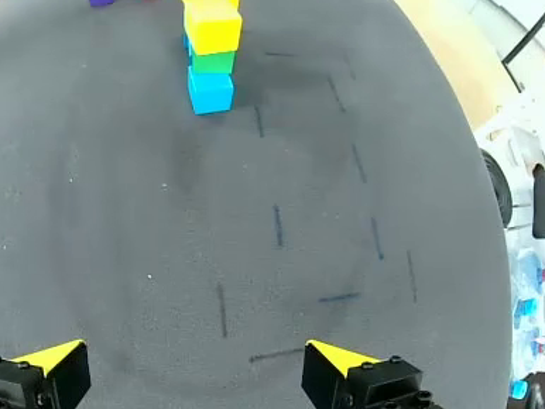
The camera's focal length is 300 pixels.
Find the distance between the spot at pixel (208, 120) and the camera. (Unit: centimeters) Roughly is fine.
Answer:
23 centimeters
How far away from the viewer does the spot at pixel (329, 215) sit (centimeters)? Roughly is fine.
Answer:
23 centimeters
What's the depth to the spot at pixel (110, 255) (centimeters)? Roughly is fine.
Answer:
18 centimeters
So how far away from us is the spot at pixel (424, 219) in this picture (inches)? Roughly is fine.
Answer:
10 inches
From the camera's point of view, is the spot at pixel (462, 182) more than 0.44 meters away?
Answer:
No
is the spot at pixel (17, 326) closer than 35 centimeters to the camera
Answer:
Yes
